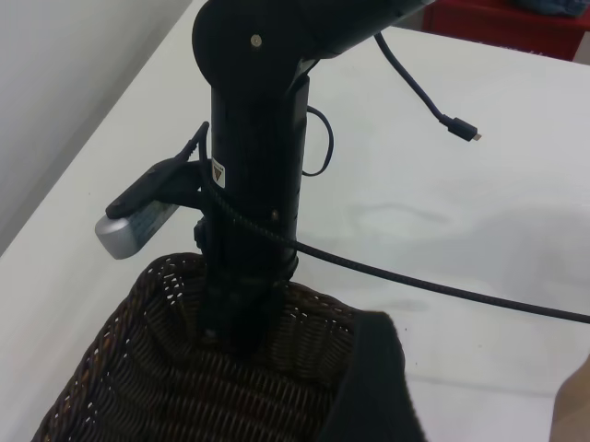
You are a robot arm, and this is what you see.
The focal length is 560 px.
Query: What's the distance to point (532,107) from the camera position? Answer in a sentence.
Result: Its depth is about 75.3 cm.
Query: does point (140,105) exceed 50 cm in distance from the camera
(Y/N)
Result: Y.
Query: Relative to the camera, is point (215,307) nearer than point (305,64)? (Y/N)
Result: N.
